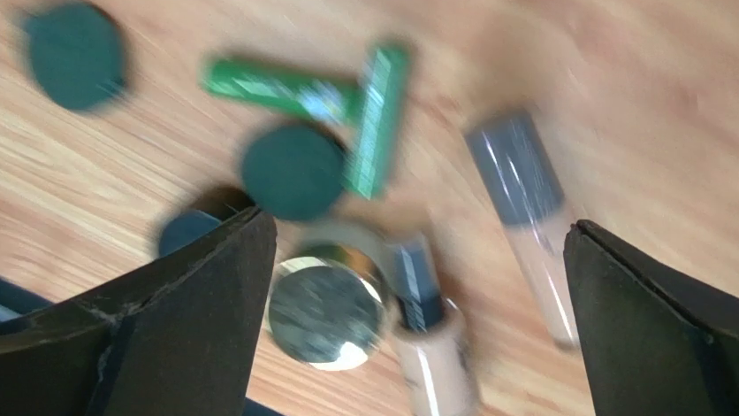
Which way do you shift the gripper sideways to widen the gap between it and the gold jar @ (324, 306)?
=> right
Is the bottle @ (434, 342) within reach for the gripper fingertips if they can only go 9 centimeters in a straight line?
=> no
would the gripper's fingertips end up beyond the gold jar @ (324, 306) after going 6 centimeters forward?
=> yes
